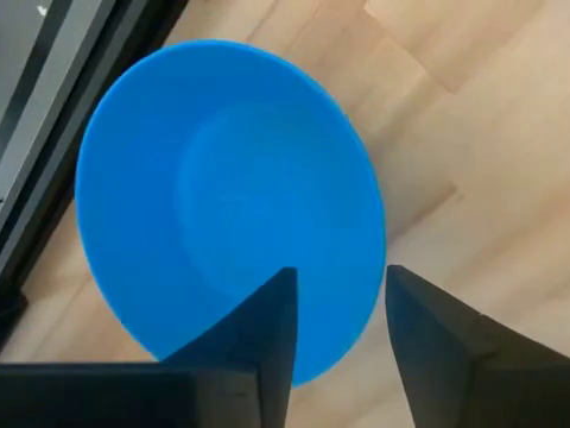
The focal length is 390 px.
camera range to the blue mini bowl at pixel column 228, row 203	16.5 cm.
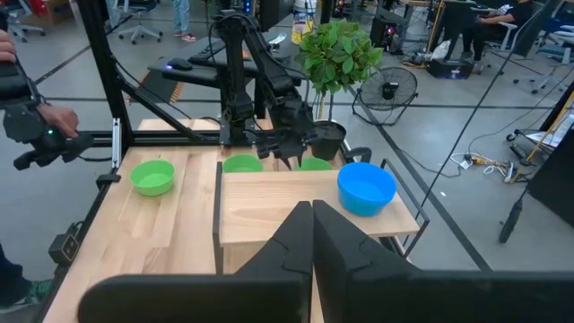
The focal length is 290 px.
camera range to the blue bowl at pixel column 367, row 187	62.6 cm.
